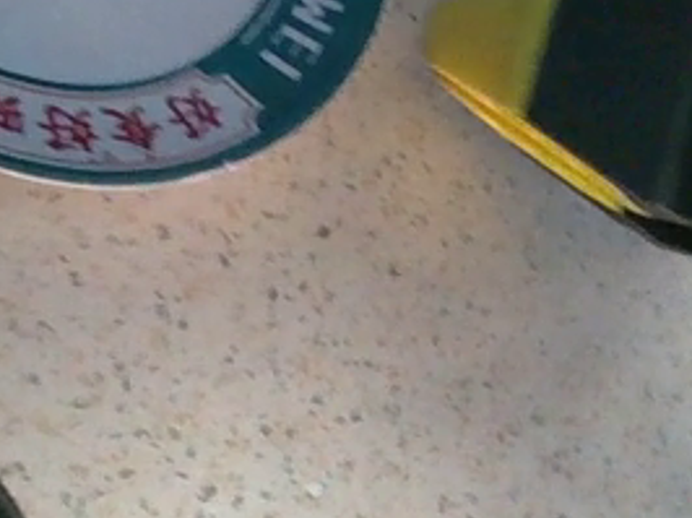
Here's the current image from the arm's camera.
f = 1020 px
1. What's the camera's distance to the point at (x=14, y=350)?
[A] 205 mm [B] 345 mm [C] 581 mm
A
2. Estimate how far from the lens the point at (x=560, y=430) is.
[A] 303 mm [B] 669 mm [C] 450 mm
A
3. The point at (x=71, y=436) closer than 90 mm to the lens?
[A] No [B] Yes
A
